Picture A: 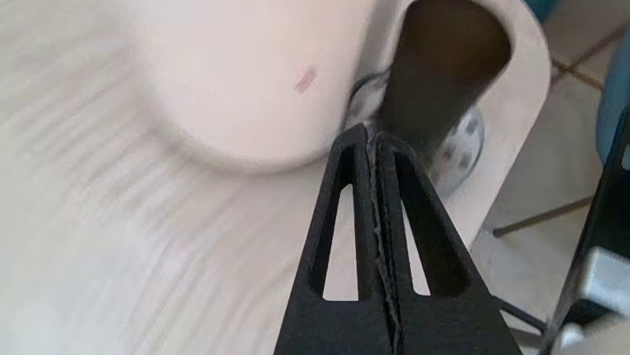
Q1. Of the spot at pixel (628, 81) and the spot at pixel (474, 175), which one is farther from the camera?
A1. the spot at pixel (628, 81)

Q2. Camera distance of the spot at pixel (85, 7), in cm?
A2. 53.4 centimetres

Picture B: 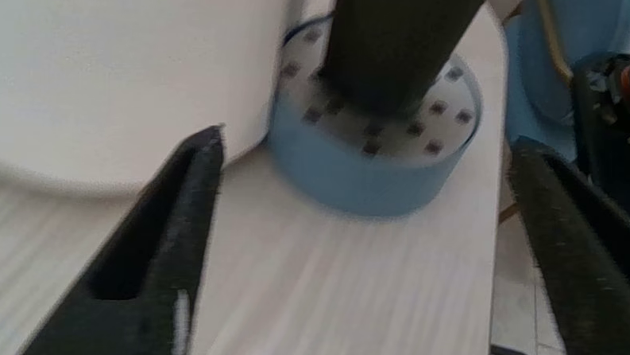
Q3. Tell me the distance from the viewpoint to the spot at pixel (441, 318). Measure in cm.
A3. 27.0 centimetres

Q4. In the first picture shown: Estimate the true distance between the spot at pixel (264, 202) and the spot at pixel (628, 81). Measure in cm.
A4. 91.7 centimetres

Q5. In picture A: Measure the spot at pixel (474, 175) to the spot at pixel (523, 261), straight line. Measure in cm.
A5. 89.2 centimetres

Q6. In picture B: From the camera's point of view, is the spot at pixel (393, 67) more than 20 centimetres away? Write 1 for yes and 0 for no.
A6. 1

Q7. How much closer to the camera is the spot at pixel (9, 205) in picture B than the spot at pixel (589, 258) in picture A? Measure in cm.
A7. 23.8 centimetres

